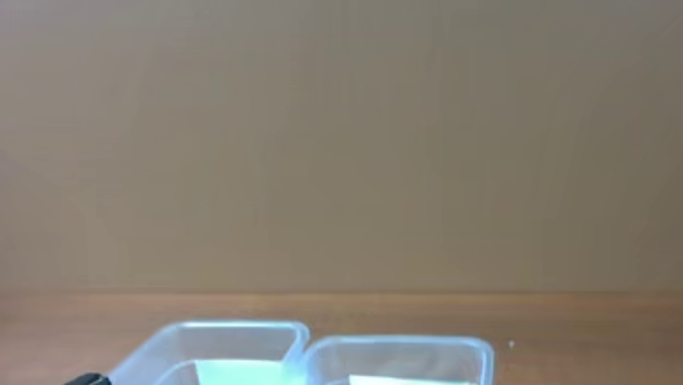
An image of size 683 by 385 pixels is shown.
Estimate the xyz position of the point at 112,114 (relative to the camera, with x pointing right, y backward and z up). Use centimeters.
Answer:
(-26.9, -71.2, 9.3)

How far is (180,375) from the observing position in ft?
1.549

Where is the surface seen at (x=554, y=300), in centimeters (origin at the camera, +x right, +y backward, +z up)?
(22.9, -59.8, -11.7)

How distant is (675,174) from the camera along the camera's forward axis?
1.740 ft

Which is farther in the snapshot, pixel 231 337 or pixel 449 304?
pixel 449 304

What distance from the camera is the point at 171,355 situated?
1.524 ft

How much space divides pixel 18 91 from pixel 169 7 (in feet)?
0.810

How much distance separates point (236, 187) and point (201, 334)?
25.7cm

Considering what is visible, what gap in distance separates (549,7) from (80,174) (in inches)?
23.38

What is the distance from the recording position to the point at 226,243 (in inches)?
28.75

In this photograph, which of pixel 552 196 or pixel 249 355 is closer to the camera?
pixel 249 355

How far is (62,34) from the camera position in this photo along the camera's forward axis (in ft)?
2.281

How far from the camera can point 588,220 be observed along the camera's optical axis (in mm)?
574

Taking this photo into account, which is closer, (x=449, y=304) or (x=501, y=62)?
(x=501, y=62)

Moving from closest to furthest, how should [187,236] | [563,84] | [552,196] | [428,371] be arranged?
[428,371], [563,84], [552,196], [187,236]

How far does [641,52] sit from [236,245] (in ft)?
1.638

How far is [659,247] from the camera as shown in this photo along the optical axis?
22.05 inches

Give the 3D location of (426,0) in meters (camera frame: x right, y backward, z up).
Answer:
(0.083, -0.549, 0.184)

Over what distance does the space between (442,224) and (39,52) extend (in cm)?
51.5

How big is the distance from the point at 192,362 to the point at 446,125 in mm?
327

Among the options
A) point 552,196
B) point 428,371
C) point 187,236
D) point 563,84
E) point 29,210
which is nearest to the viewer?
point 428,371

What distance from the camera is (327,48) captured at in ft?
1.963

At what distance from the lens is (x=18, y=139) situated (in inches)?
30.39
